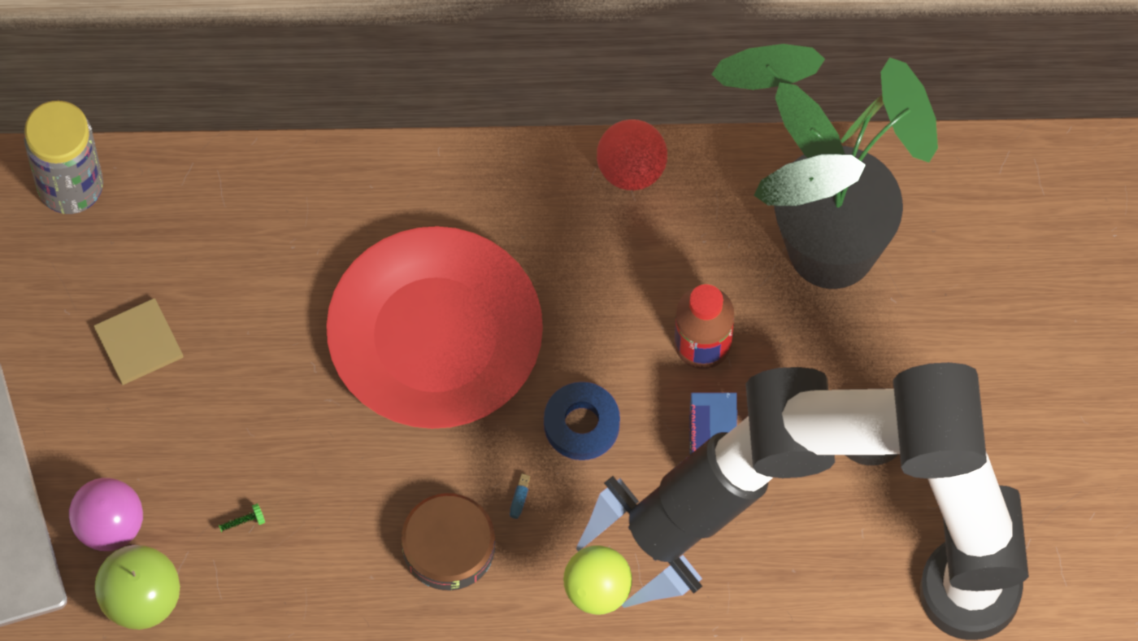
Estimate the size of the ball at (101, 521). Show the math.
Physical span ≈ 6.5 cm
Opposite edges: (90, 545), (122, 481)
Span in the image = sqrt((122 - 90)^2 + (545 - 481)^2) = 72 px
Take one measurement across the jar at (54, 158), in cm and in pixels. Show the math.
Physical span ≈ 6.2 cm
Opposite edges: (30, 165), (95, 149)
Span in the image = sqrt((95 - 30)^2 + (165 - 149)^2) = 67 px
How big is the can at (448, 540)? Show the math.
Physical span ≈ 9.0 cm
Opposite edges: (448, 493), (448, 590)
Span in the image = 590 - 493 = 97 px
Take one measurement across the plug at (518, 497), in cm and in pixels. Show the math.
Physical span ≈ 4.2 cm
Opposite edges: (513, 517), (526, 475)
Span in the image = sqrt((526 - 513)^2 + (517 - 475)^2) = 44 px
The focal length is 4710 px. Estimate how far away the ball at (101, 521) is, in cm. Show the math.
Depth = focal length * physical span / span in the image = 4710 * 6.5 / 72 = 425.2 cm
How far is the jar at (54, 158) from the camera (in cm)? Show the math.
Depth = focal length * physical span / span in the image = 4710 * 6.2 / 67 = 435.9 cm
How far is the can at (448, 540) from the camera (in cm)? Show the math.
Depth = focal length * physical span / span in the image = 4710 * 9.0 / 97 = 437.0 cm
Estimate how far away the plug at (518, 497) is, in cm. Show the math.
Depth = focal length * physical span / span in the image = 4710 * 4.2 / 44 = 449.6 cm
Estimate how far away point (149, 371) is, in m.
4.380
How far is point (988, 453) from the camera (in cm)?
435.9
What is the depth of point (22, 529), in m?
4.317
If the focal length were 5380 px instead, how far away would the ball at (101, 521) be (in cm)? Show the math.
Depth = focal length * physical span / span in the image = 5380 * 6.5 / 72 = 485.7 cm
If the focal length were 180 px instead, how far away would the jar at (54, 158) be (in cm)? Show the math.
Depth = focal length * physical span / span in the image = 180 * 6.2 / 67 = 16.7 cm
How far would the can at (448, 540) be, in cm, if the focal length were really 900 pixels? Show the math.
Depth = focal length * physical span / span in the image = 900 * 9.0 / 97 = 83.5 cm
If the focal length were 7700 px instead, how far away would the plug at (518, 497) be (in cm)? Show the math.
Depth = focal length * physical span / span in the image = 7700 * 4.2 / 44 = 735.0 cm
